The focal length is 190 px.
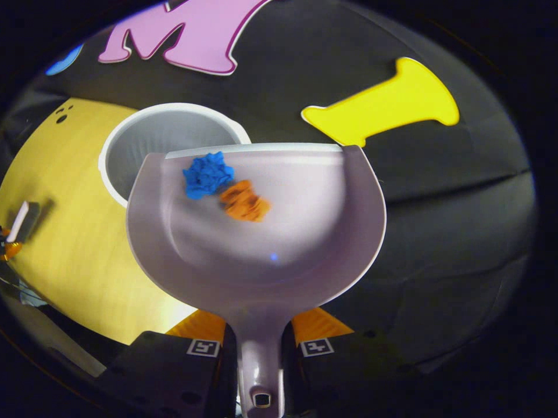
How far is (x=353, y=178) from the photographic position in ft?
0.567

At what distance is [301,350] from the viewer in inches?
2.41

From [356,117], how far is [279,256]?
1.024ft

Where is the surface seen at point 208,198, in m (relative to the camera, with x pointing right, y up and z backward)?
(-0.067, 0.011, -0.168)

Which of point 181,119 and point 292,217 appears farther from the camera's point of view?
point 181,119

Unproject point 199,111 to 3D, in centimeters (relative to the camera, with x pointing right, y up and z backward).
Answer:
(-13.9, 20.7, -27.5)

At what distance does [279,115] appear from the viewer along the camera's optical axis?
342mm

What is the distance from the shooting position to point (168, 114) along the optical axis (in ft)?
0.809

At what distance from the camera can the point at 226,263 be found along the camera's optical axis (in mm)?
150

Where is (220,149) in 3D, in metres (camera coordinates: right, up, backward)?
(-0.057, 0.067, -0.168)

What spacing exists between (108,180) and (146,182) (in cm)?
8.7

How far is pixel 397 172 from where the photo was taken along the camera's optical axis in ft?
1.324

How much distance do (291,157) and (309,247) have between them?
9.8cm

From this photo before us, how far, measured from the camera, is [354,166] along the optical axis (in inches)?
6.76

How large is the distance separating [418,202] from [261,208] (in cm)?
52.4

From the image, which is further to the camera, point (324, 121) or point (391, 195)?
point (391, 195)

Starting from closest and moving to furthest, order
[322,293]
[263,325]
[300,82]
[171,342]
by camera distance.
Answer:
[171,342]
[263,325]
[322,293]
[300,82]

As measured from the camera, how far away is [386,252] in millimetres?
516

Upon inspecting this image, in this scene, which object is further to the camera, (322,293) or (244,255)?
(244,255)

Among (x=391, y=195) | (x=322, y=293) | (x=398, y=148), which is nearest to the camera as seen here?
(x=322, y=293)

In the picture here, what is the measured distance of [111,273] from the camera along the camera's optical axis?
28.9 centimetres

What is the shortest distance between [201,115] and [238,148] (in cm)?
20.0

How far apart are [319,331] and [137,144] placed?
38.5 cm
